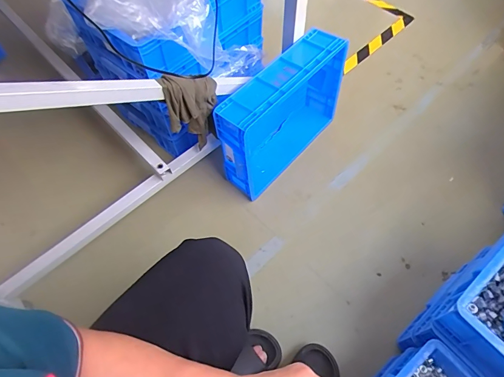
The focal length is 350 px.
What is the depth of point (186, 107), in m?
0.774
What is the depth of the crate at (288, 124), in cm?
95.8
